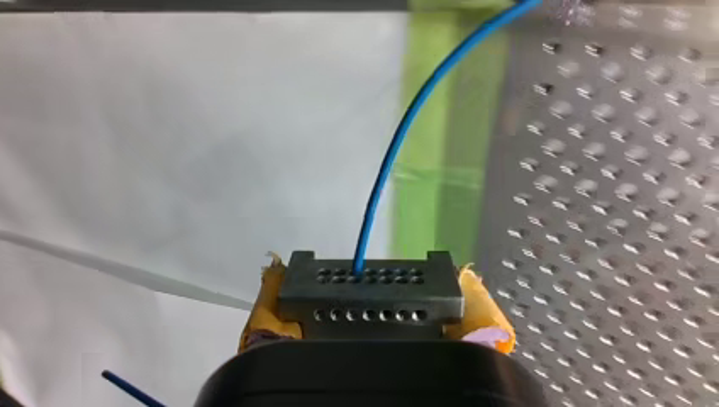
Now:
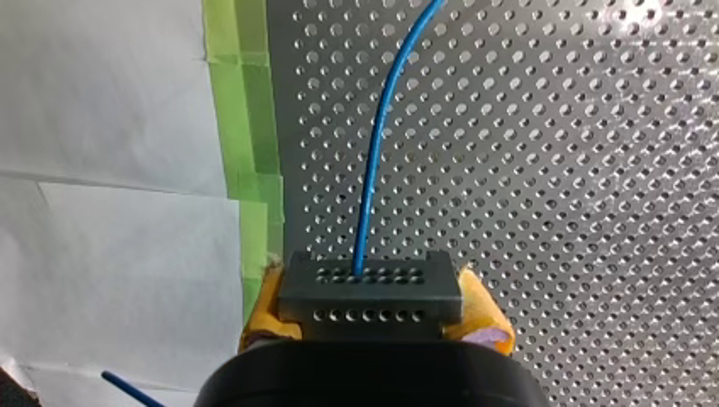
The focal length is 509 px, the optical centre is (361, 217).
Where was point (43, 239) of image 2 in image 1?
[152, 348]
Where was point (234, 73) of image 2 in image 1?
[425, 193]
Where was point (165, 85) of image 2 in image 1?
[327, 198]
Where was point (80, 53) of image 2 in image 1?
[225, 147]
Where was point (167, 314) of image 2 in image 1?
out of view
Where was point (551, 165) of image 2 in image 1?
out of view
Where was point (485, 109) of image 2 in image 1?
out of view
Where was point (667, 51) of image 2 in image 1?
out of view
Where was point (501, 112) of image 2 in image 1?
out of view
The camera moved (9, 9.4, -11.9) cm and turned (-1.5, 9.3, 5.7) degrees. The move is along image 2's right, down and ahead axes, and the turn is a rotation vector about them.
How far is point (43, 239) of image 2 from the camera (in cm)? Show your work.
Match in image 1: (152, 348)
Lens distortion: small
With the camera's turn undone = (152, 348) rotated by (1.5, -9.3, -5.7) degrees = (65, 370)
Disparity in y = 370 − 239 = 131 px
Pixels from centre = 370 − 217 = 153 px
Depth = (focal length × move down − pixels from centre × move ahead) ÷ disparity = (509 × 9.4 − 153 × (-11.9)) ÷ 131 = (4784.6 − (-1820.7)) ÷ 131 = 6605.3 ÷ 131 = 50.4 cm
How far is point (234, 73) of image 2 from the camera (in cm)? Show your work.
Match in image 1: (425, 193)
Lens distortion: small
With the camera's turn undone = (425, 193) rotated by (1.5, -9.3, -5.7) degrees = (339, 178)
Disparity in x = 339 − 234 = 105 px
Pixels from centre = 339 − 361 = -22 px
Depth = (focal length × move right − pixels from centre × move ahead) ÷ disparity = (509 × 9 − (-22) × (-11.9)) ÷ 105 = (4581 − 261.8) ÷ 105 = 4319.2 ÷ 105 = 41.1 cm
